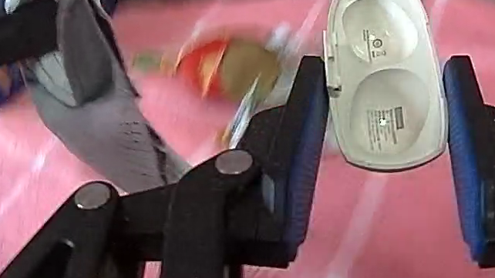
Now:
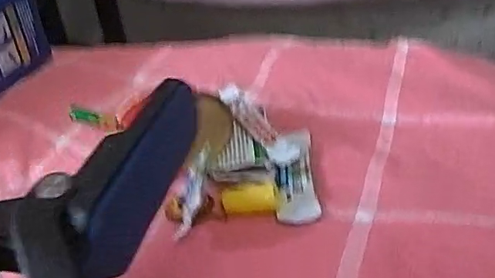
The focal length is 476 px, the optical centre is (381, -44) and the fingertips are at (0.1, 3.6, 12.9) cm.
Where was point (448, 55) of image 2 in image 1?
[483, 0]
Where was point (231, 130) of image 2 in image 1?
[277, 68]
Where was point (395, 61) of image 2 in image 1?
[434, 9]
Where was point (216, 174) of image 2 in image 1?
[260, 107]
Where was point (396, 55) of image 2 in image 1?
[435, 3]
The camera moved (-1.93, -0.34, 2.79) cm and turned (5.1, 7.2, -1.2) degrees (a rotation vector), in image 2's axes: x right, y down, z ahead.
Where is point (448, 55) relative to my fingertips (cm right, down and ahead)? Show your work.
In image 1: (483, 0)
Lens distortion: small
Without the rotation = (483, 0) rotated by (-5.1, -7.2, 1.2) degrees = (421, 44)
Shift in x = 421 − 448 = -27 px
Pixels from centre = 421 − 381 = 40 px
Depth = (focal length × move right − pixels from centre × move ahead) ÷ shift = (476 × (-1.93) − 40 × 2.79) ÷ (-27) = (-918.68 − 111.6) ÷ (-27) = -1030.28 ÷ (-27) = 38.2 cm
Right of the camera ≈ 5.5 cm
Down from the camera ≈ 8.1 cm
From the fingertips = (right, down, depth) − fingertips = (5.5, 8.1, 38.2) − (0.1, 3.6, 12.9) = (5.4, 4.5, 25.3) cm
Is that point where the fingertips would close? no
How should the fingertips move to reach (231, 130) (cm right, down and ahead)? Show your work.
In image 1: (277, 68)
Lens distortion: too large to triangulate
Depth by eye ≈ 26.8 cm
Right of the camera ≈ -9.2 cm
Down from the camera ≈ 10.7 cm
From the fingertips = (right, down, depth) − fingertips = (-9.2, 10.7, 26.8) − (0.1, 3.6, 12.9) = (-9.3, 7.1, 13.9) cm
Is that point where the fingertips would close? no
